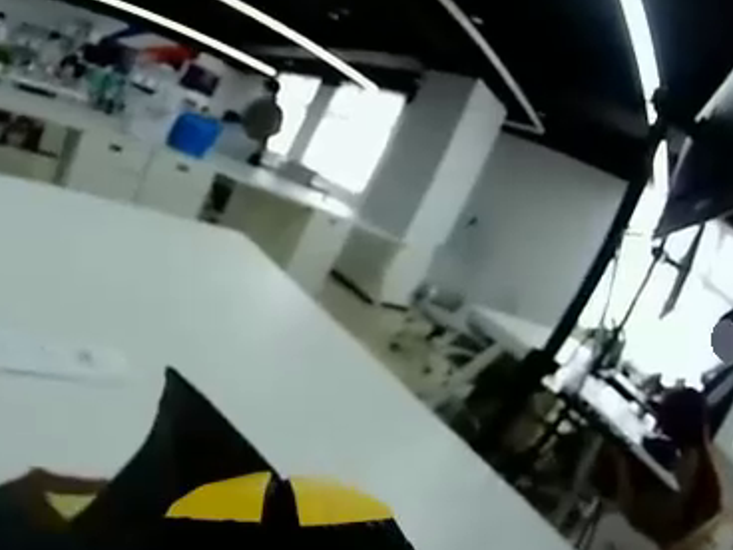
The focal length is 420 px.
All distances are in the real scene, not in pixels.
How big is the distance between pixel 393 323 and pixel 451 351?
57.91 inches

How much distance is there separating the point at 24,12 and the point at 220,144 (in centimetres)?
392.7

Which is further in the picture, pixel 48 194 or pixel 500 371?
pixel 500 371

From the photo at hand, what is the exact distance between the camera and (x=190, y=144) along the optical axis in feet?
7.41

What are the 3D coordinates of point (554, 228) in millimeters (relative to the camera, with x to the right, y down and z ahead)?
(2108, -525, 4358)

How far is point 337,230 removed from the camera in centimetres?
312.5

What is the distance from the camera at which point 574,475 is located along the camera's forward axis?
1816 mm

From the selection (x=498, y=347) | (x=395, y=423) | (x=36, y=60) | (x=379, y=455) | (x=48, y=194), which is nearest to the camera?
(x=379, y=455)

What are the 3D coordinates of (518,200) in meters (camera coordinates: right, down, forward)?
(1.787, -0.858, 4.642)

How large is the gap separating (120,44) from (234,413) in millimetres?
6170

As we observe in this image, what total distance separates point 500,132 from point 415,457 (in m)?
5.13

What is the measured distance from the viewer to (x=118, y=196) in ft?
6.32

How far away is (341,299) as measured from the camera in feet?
12.68

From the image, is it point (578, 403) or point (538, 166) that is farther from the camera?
point (538, 166)

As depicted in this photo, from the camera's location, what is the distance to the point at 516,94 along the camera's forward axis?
12.896ft

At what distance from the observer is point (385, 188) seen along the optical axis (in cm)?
441.2

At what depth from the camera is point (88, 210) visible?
661 millimetres

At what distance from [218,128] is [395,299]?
258.6 cm

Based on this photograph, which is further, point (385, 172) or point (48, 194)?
point (385, 172)

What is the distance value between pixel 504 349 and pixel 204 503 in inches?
79.55

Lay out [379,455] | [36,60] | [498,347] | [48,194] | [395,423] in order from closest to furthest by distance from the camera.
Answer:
[379,455] → [395,423] → [48,194] → [498,347] → [36,60]

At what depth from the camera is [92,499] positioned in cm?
19.6

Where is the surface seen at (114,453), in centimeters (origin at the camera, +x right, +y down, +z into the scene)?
(-18.0, 13.2, 25.1)
